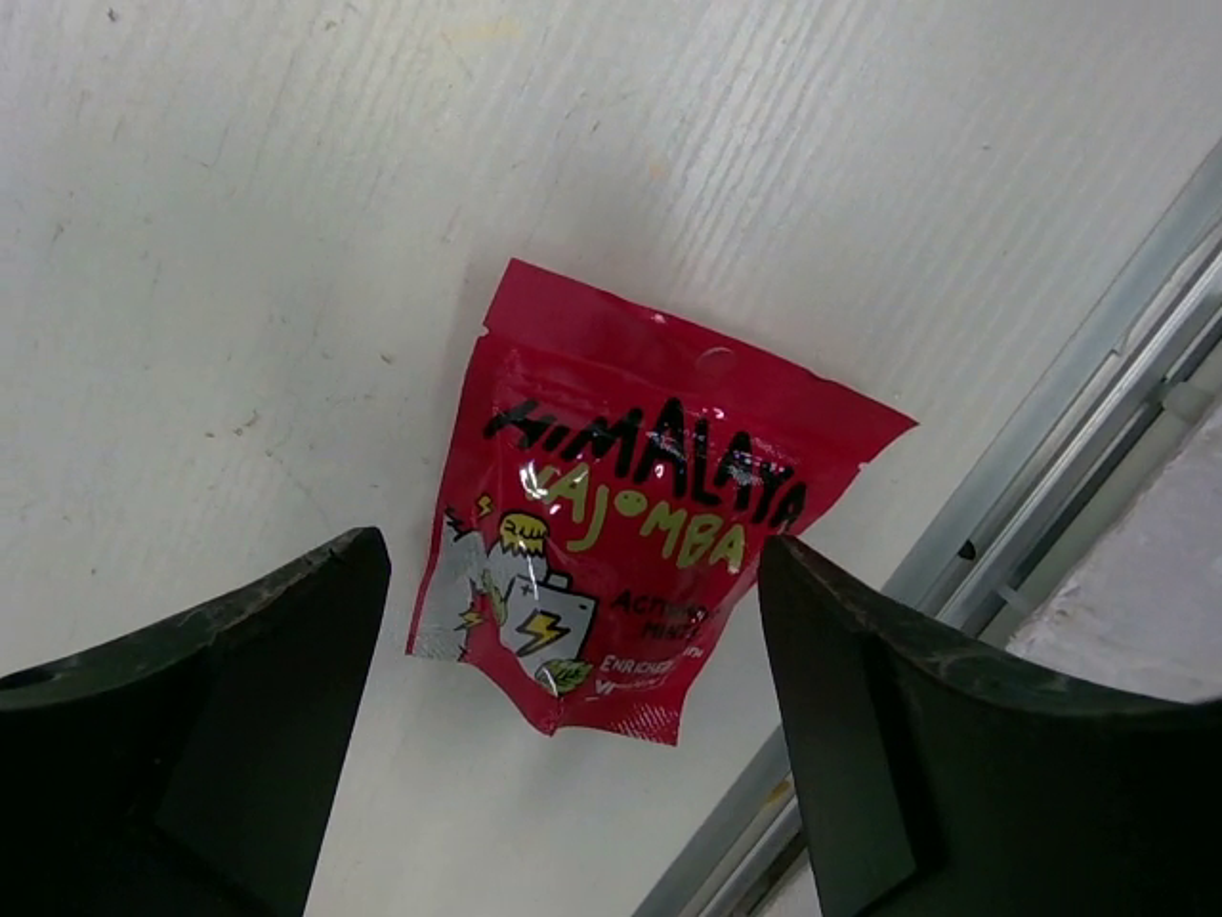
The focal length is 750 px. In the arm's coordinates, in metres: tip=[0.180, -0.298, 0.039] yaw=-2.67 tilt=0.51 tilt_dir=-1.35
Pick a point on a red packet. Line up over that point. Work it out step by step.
Red packet: pixel (634, 447)
Spot straight below the gripper: (567, 538)
Offset right in the image ≈ 0.013 m
Offset up in the image ≈ 0.019 m
Image right, in the arm's axes = (cos(yaw), sin(yaw)) = (cos(-2.67), sin(-2.67)) = (-0.891, -0.454)
Image up, in the arm's axes = (-sin(yaw), cos(yaw)) = (0.454, -0.891)
Move = offset right · image right + offset up · image up = 0.013 · (-0.891, -0.454) + 0.019 · (0.454, -0.891) = (-0.003, -0.023) m
Goal = tip + move = (0.180, -0.298) + (-0.003, -0.023) = (0.177, -0.321) m
Distance to move = √((-0.003)² + (-0.023)²) = 0.023 m
Lined up to begin with (within 0.02 m)? 0.023 ≥ 0.02, so no
